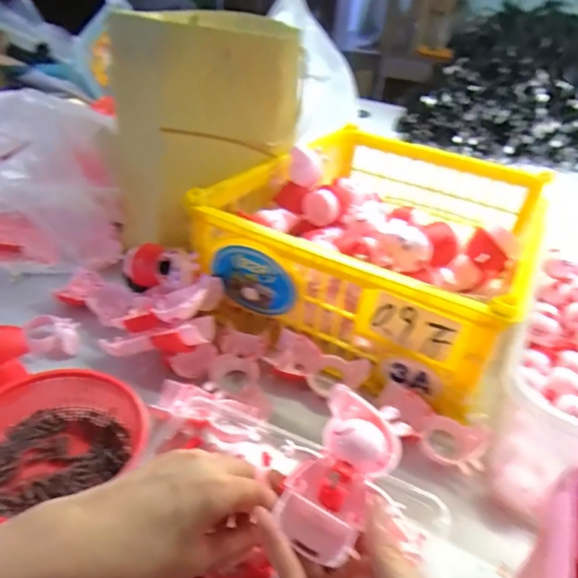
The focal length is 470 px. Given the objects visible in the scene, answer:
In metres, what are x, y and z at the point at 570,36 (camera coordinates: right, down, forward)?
(0.767, -0.690, 1.294)

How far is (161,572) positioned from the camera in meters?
0.27

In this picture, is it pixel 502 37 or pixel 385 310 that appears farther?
pixel 502 37

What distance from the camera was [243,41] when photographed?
1.900ft

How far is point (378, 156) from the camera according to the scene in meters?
0.83

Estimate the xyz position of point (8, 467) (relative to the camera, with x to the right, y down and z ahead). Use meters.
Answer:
(-0.222, 0.142, 0.376)

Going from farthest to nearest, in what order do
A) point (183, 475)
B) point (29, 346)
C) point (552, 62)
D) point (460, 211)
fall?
point (552, 62), point (460, 211), point (29, 346), point (183, 475)

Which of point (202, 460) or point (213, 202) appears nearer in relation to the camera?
point (202, 460)

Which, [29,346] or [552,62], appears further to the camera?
[552,62]

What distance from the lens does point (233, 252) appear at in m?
0.51

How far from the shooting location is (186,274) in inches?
20.87

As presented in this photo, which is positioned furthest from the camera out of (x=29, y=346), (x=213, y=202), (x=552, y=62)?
(x=552, y=62)

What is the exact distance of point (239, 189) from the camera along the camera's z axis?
1.945 feet

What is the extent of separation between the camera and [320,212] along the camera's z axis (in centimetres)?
62.4

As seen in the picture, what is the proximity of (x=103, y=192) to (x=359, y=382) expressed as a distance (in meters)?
0.43

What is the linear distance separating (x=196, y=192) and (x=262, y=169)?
0.470 feet

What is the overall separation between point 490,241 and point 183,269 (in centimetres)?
35.4

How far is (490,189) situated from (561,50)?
832 millimetres

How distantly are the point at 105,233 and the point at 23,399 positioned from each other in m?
0.34

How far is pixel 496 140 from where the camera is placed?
1.30m

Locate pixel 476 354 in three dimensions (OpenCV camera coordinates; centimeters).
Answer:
(16.9, 5.9, 42.6)

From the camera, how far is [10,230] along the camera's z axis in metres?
0.62

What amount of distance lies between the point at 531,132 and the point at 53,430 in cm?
128.6
